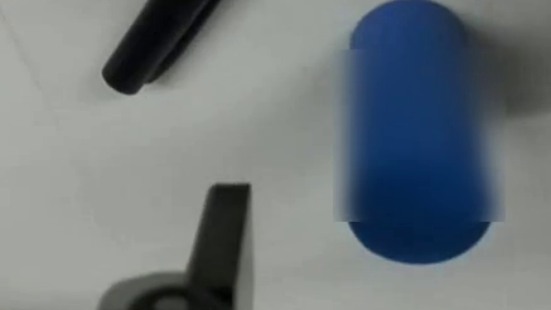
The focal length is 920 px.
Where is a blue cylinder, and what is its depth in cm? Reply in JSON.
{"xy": [416, 148], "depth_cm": 17.2}
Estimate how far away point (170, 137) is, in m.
0.245
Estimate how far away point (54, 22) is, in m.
0.225
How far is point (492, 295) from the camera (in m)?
0.275
